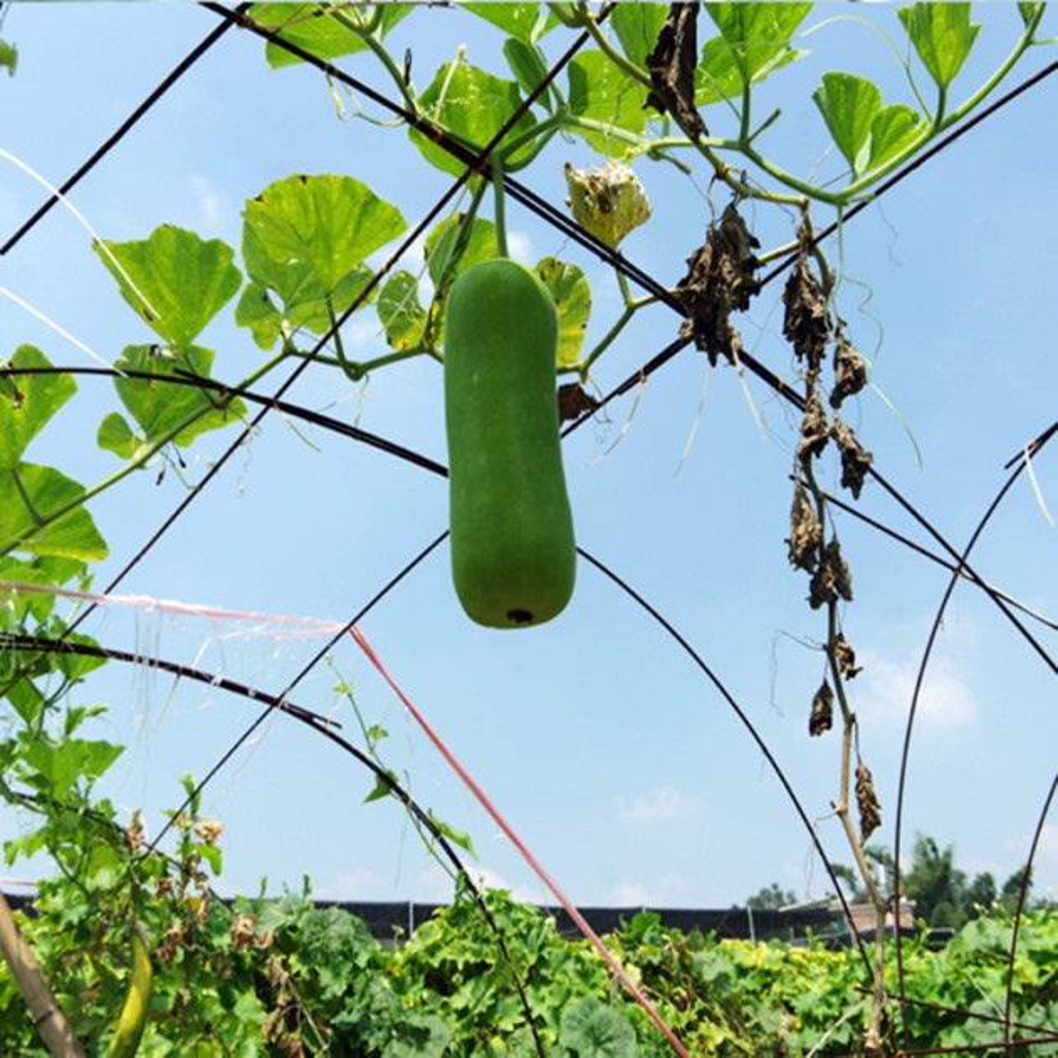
Please tell me the depth of the point at [178, 351] as seen from the camera.
Looks like 219 centimetres.

From this vantage point, how far off is the withered brown leaf at [719, 286]?
Its depth is about 169 centimetres.

The green gourd — depth?
It's about 155 centimetres away.

The gourd stem vs the green leaf at [316, 227]: is the first one nearer the camera? (Y/N)
Y.

Given the point at [487, 487] and the point at [335, 246], return the one closer to the camera.
The point at [487, 487] is in front.

What's the distance from my viewpoint to the point at [531, 603]?
The camera is 151 centimetres from the point at [531, 603].

